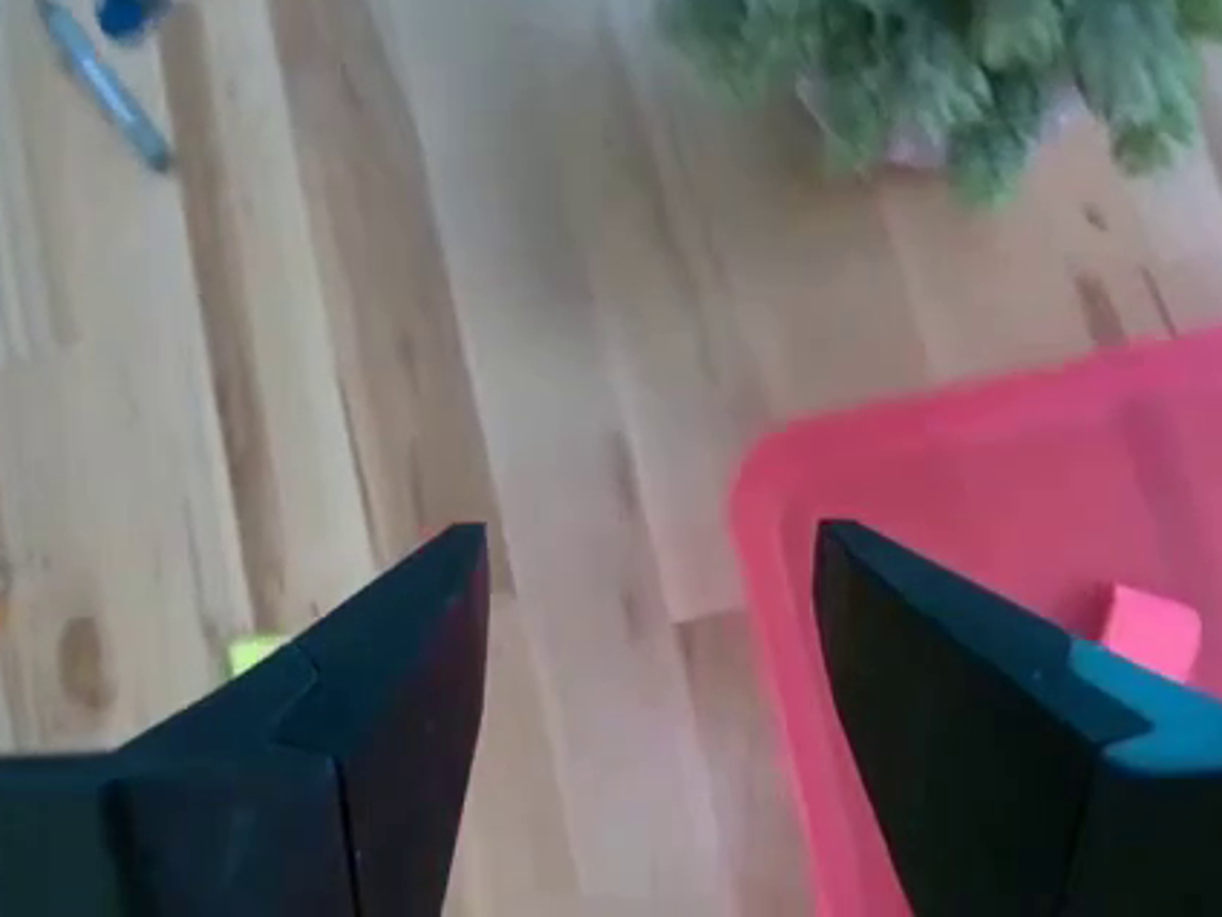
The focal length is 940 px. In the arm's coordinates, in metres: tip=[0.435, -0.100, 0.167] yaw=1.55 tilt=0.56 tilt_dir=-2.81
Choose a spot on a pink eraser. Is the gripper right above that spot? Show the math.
Pink eraser: pixel (1139, 632)
Where the gripper would land: (732, 558)
Gap right in the image ≈ 0.106 m
Gap up in the image ≈ -0.020 m
Image right, in the arm's axes = (cos(yaw), sin(yaw)) = (cos(1.55), sin(1.55)) = (0.021, 1.000)
Image up, in the arm's axes = (-sin(yaw), cos(yaw)) = (-1.000, 0.021)
Move = gap right · image right + gap up · image up = 0.106 · (0.021, 1.000) + (-0.020) · (-1.000, 0.021) = (0.022, 0.106) m
Target = tip + move = (0.435, -0.100) + (0.022, 0.106) = (0.457, 0.006) m
Length of the move = √(0.022² + 0.106²) = 0.108 m
Lined up (within 0.02 m)? 0.108 ≥ 0.02, so no
